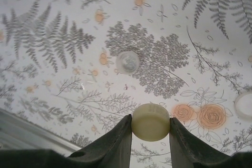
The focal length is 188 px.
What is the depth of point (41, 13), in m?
0.28
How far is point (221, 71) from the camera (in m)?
0.25
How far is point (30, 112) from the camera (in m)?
0.34
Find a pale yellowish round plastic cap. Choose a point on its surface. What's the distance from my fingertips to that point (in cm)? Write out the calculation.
Where the fingertips would meet: at (150, 119), depth ≈ 14.9 cm
Pale yellowish round plastic cap: at (150, 121), depth ≈ 13.5 cm
Forward = object depth - fingertip depth = 13.5 - 14.9 = -1.4 cm
Right of the fingertips ≈ 0.0 cm
Down from the fingertips ≈ -0.1 cm
Distance = sqrt(forward^2 + right^2 + down^2) = sqrt((-1.4)^2 + 0.0^2 + (-0.1)^2) = 1.4 cm
